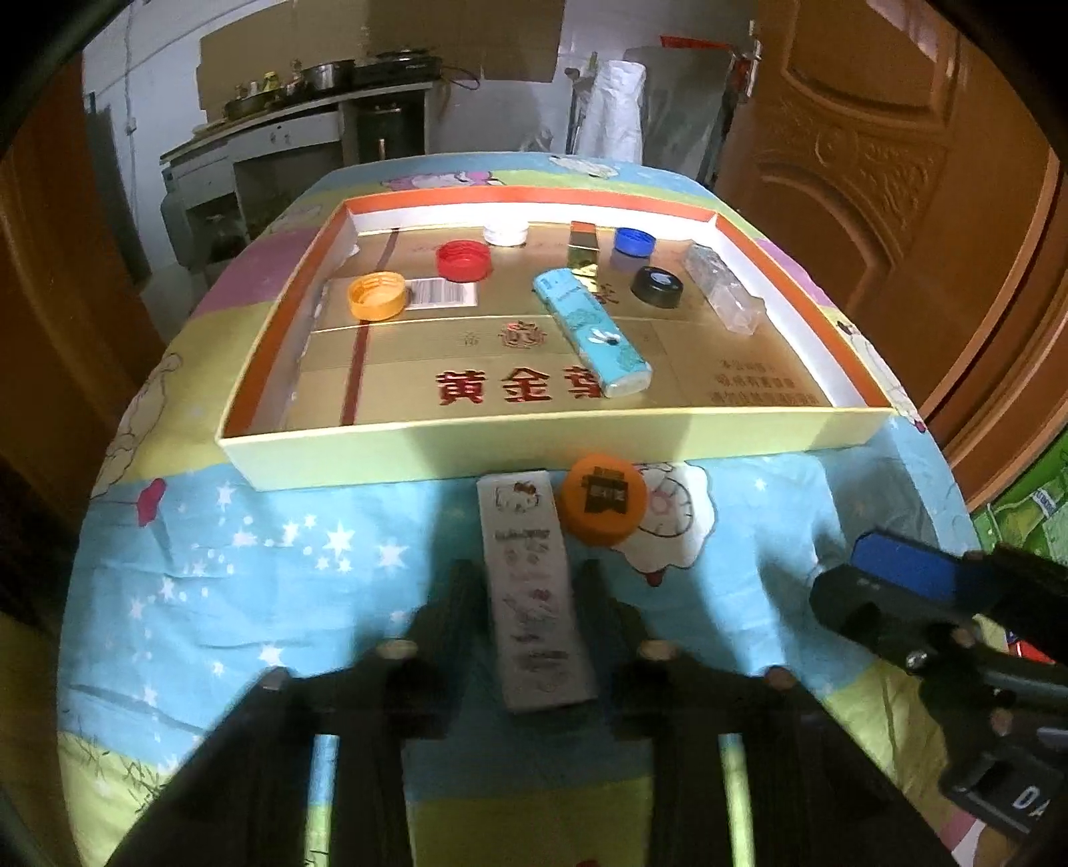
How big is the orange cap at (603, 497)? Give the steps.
Actual span ≈ 3.1 cm
Opposite edges: (581, 541), (622, 460)
Span in the image = √((622 - 581)² + (541 - 460)²) = 91 px
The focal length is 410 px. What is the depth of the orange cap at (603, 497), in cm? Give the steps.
Distance from the camera = focal length · actual span / span in the image = 410 · 3.1 / 91 = 14.0 cm
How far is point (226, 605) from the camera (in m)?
0.107
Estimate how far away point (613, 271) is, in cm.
23.1
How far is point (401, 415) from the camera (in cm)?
15.9
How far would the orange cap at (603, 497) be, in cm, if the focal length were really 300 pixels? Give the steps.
Distance from the camera = focal length · actual span / span in the image = 300 · 3.1 / 91 = 10.2 cm
